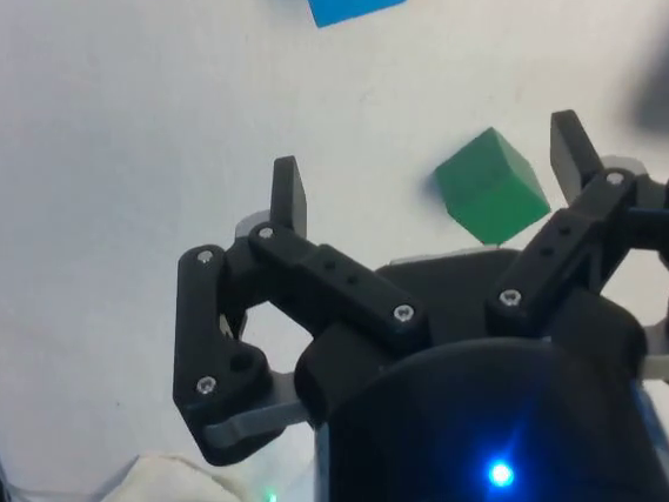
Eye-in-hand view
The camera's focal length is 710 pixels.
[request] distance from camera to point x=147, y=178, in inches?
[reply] Somewhere near 19.3 in.
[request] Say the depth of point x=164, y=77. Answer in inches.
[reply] 17.3 in, roughly.
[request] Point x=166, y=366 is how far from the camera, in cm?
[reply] That's 63.4 cm.
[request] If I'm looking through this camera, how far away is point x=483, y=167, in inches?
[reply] 18.4 in from the camera.
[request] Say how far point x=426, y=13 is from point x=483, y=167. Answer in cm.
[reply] The distance is about 10.6 cm.
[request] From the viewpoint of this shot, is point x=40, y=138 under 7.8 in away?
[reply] no
